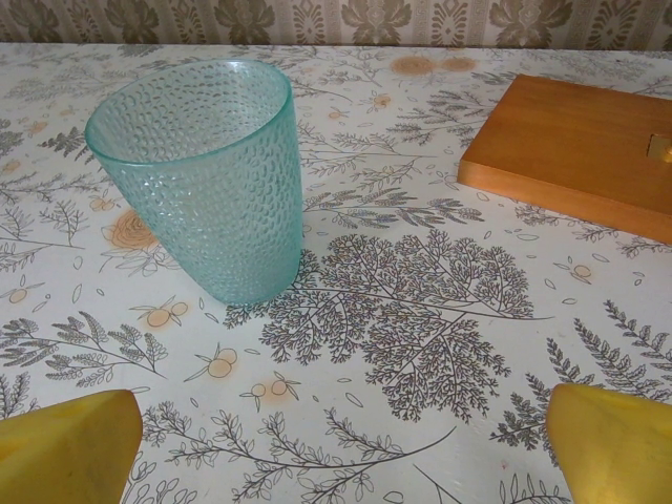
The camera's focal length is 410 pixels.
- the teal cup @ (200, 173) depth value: 5 inches.
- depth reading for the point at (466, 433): 6 inches.
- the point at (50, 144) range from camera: 13 inches.
